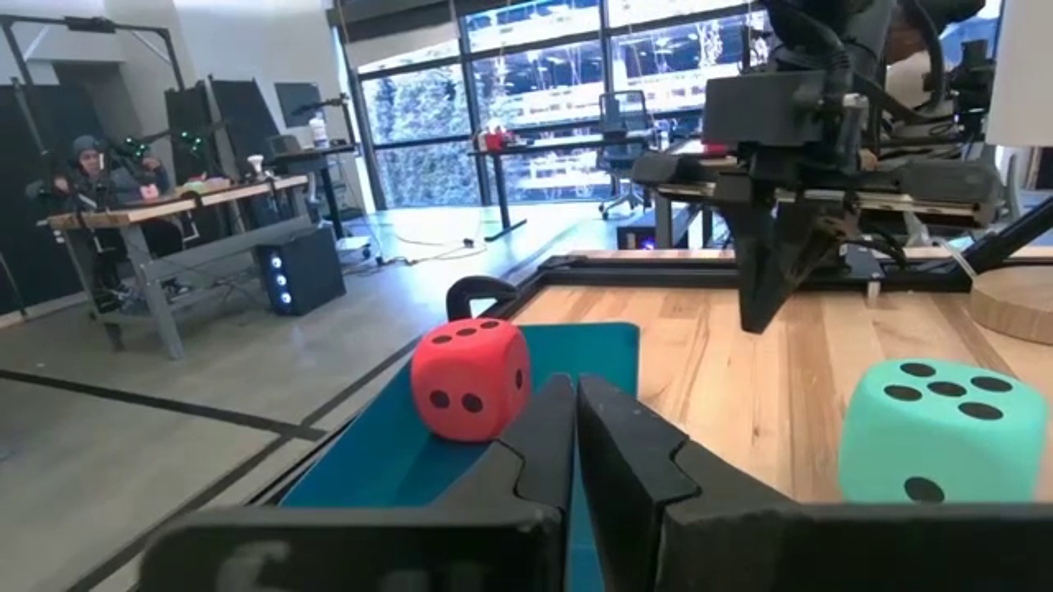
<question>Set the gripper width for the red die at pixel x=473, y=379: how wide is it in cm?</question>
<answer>9.9 centimeters</answer>
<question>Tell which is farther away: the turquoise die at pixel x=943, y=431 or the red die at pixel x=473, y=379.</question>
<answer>the red die</answer>
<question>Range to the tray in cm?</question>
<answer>46.1 centimeters</answer>
